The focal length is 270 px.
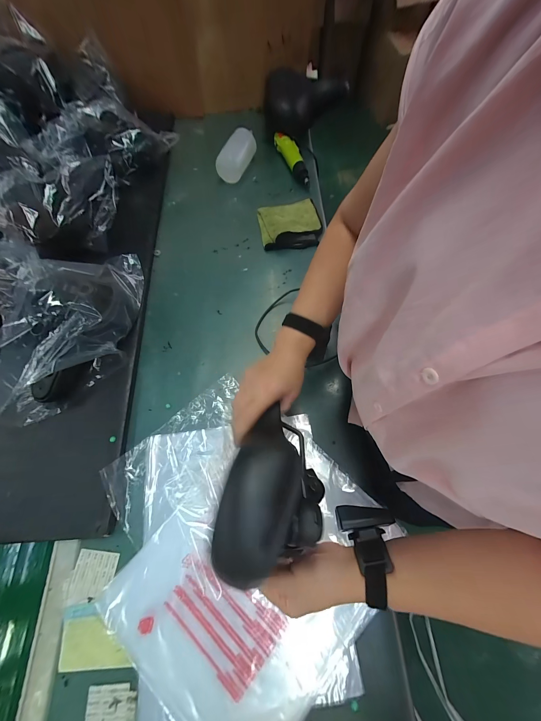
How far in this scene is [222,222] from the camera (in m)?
0.729

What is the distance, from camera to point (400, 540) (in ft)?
1.031

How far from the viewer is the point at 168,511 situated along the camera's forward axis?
1.471ft

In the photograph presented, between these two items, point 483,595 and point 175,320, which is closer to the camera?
point 483,595

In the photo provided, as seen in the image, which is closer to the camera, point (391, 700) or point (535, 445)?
point (535, 445)

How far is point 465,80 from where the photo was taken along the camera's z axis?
0.153m

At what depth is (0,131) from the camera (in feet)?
2.045

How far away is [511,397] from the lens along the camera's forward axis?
15.6 cm

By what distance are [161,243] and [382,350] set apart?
0.646m

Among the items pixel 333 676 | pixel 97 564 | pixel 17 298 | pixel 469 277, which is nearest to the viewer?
pixel 469 277

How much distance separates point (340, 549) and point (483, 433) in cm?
24.5

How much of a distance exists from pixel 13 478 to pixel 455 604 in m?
0.646

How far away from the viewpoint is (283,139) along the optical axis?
791mm

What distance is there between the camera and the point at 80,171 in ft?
1.923

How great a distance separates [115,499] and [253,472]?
13.23 inches

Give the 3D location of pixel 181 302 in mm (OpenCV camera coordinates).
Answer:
(-204, -133, 613)

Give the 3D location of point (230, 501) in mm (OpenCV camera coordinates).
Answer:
(-36, 128, 240)

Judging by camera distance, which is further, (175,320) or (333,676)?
(175,320)

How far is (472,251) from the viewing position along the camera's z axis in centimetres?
16.4

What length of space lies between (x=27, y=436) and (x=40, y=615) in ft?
0.901

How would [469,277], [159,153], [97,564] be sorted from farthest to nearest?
[159,153] > [97,564] > [469,277]

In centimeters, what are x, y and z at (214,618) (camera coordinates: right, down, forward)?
(-8.4, 38.8, 39.9)

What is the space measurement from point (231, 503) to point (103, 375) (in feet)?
1.361
